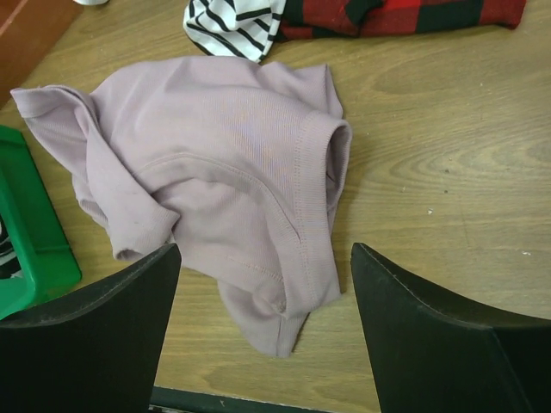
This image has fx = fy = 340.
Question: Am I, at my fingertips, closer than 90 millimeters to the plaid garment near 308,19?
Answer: no

